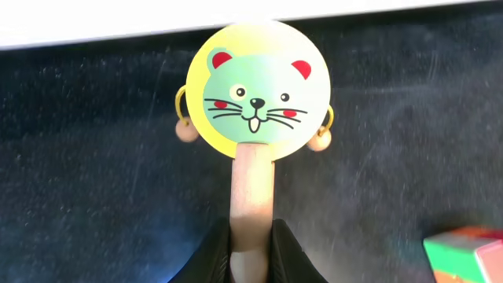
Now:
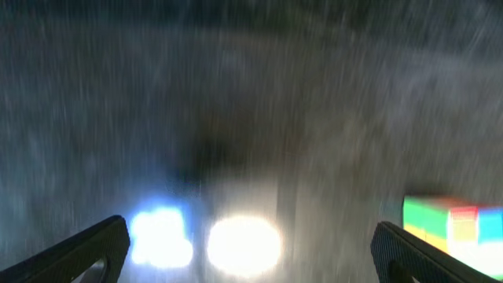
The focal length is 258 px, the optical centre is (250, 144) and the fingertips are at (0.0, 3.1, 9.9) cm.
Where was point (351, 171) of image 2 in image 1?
[357, 222]
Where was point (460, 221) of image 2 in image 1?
[492, 259]
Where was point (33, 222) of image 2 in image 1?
out of view
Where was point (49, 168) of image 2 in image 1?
out of view
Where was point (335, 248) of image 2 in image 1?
out of view
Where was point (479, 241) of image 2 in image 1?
out of view
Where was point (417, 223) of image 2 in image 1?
[448, 269]
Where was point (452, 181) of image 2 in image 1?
[465, 206]
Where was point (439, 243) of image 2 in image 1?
out of view
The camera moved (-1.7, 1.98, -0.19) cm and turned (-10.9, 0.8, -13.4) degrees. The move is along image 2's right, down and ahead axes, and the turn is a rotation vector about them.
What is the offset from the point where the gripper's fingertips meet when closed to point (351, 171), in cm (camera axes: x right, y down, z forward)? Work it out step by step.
In image 1: (357, 222)
Lens distortion: small
Corrected for the turn = (357, 222) rotated by (10.9, -0.8, 13.4) degrees = (334, 192)
Parallax in y = 192 - 171 = 21 px
Pixels from centre = 192 - 144 = 48 px
Depth = (focal length · move down - pixels from centre · move ahead) / parallax = (258 · 1.98 - 48 · (-0.19)) / 21 = (510.84 - (-9.12)) / 21 = 519.96 / 21 = 24.8 cm
Right of the camera = (x - centre x) · depth / focal length = (351 - 250) · 24.8 / 258 = 9.7 cm
Down from the camera = (y - centre y) · depth / focal length = (171 - 144) · 24.8 / 258 = 2.6 cm
From the fingertips = (right, down, depth) - fingertips = (9.7, 2.6, 24.8) - (0.0, 3.1, 9.9) = (9.7, -0.5, 14.9) cm
Would the fingertips close on that exact spot? no
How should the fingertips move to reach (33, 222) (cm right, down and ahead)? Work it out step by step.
In image 1: out of view, so can't triangulate
Depth by eye ≈ 19.7 cm
Right of the camera ≈ -16.7 cm
Down from the camera ≈ 6.1 cm
From the fingertips = (right, down, depth) - fingertips = (-16.7, 6.1, 19.7) - (0.0, 3.1, 9.9) = (-16.7, 3.0, 9.8) cm
Would the fingertips close on that exact spot? no
